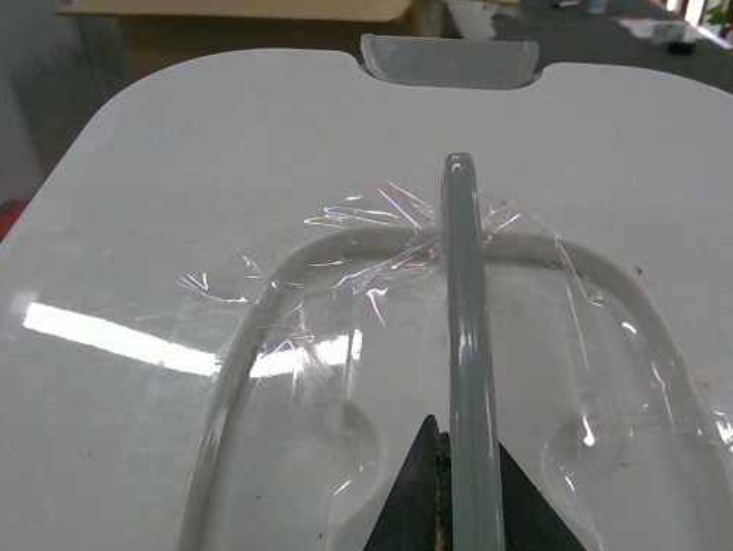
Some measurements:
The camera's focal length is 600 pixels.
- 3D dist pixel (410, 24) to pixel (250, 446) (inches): 32
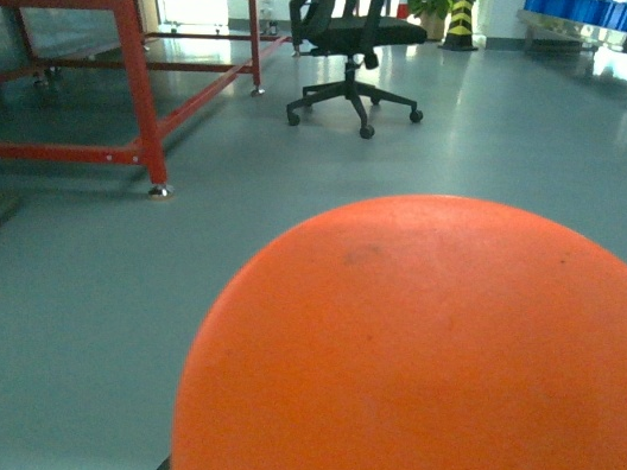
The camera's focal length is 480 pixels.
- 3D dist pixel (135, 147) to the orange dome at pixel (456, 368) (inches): 64
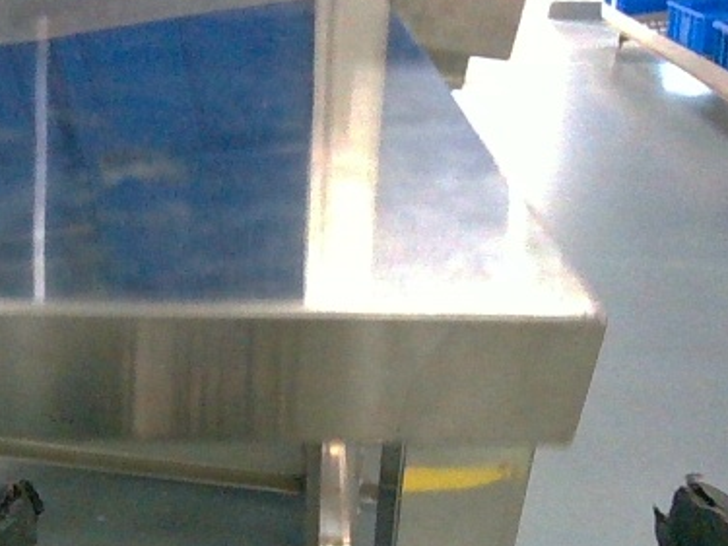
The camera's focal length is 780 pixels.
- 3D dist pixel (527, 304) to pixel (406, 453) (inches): 2
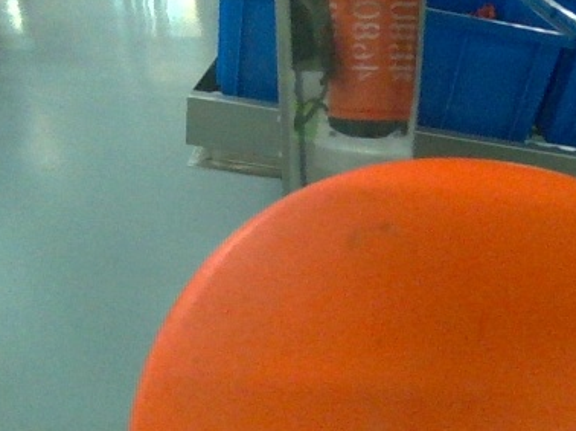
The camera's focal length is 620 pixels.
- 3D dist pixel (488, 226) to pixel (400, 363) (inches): 1
